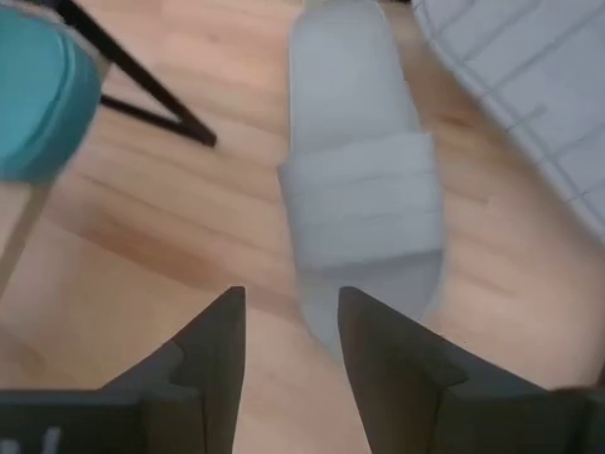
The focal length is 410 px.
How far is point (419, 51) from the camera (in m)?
0.312
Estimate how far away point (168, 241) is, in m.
0.344
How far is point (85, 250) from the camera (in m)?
0.366
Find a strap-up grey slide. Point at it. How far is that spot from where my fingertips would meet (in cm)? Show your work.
Where the fingertips would meet: at (299, 299), depth: about 10.9 cm
Strap-up grey slide: at (361, 191), depth: about 24.6 cm
Forward = object depth - fingertip depth = 24.6 - 10.9 = 13.7 cm
Right of the fingertips: about 5.0 cm
Down from the fingertips: about -4.2 cm
Straight-line distance = sqrt(forward^2 + right^2 + down^2) = sqrt(13.7^2 + 5.0^2 + (-4.2)^2) = 15.2 cm
